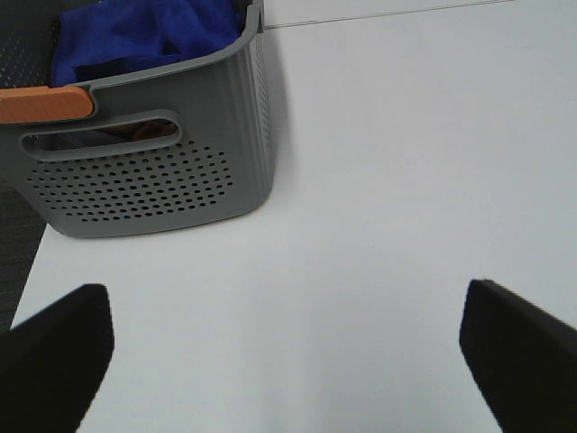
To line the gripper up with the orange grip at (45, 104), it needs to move 16 cm left.
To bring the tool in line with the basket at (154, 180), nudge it left.
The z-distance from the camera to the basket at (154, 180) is 38 cm.
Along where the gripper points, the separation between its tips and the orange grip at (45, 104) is 20 cm.
